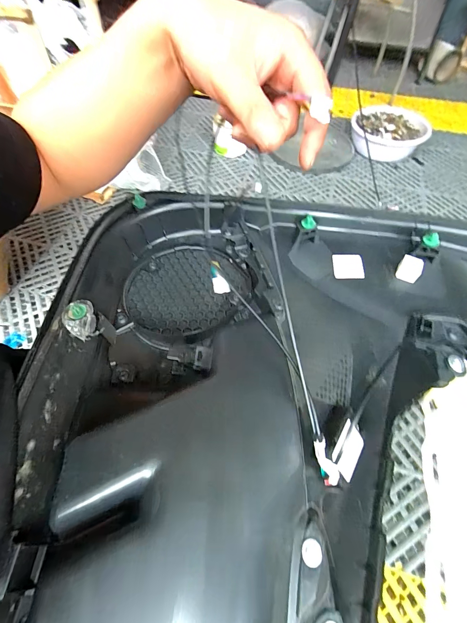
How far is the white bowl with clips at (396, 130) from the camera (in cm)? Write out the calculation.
Edge pixels: (351, 133), (432, 133)
Real size ≈ 41.0 cm
Size in the image = 432 - 351 = 81 px
Focal length ≈ 290 px
Depth = focal length × real size / size in the image = 290 × 41.0 / 81 = 146.8 cm
